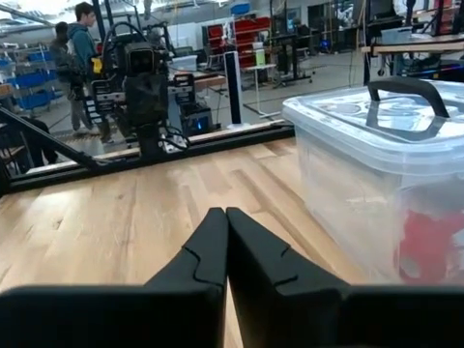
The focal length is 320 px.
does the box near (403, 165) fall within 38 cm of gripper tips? yes
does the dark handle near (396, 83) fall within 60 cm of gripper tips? yes
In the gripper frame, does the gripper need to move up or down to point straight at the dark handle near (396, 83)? up
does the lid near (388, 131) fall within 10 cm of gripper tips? no
